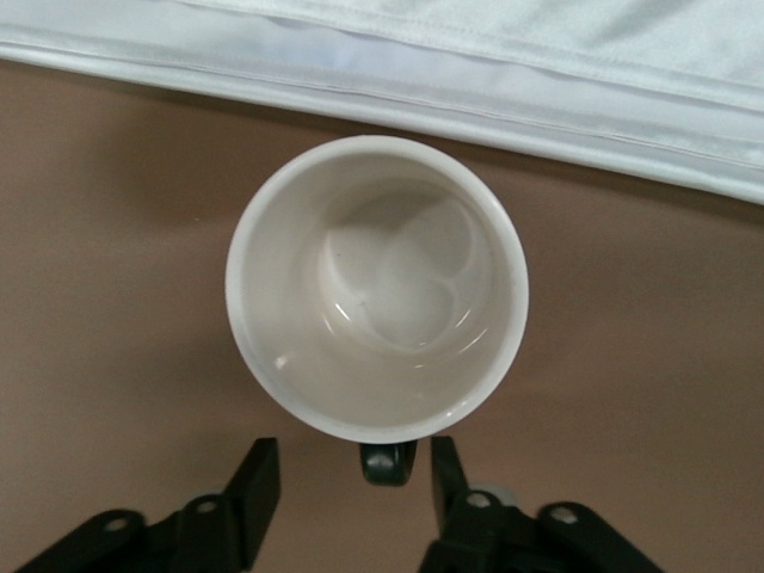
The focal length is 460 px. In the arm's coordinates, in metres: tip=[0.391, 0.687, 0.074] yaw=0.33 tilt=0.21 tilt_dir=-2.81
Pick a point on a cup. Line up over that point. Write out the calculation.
Cup: at (377, 273)
Spot straight below the gripper: (359, 448)
Gap right in the image ≈ 0.000 m
Gap up in the image ≈ 0.061 m
Image right, in the arm's axes = (cos(yaw), sin(yaw)) = (cos(0.33), sin(0.33)) = (0.946, 0.324)
Image up, in the arm's axes = (-sin(yaw), cos(yaw)) = (-0.324, 0.946)
Move = gap right × image right + gap up × image up = 0.000 × (0.946, 0.324) + 0.061 × (-0.324, 0.946) = (-0.020, 0.058) m
Goal = tip + move = (0.391, 0.687) + (-0.020, 0.058) = (0.371, 0.745) m
Length of the move = √((-0.020)² + 0.058²) = 0.061 m
Already lined up (within 0.02 m)? 0.061 ≥ 0.02, so no
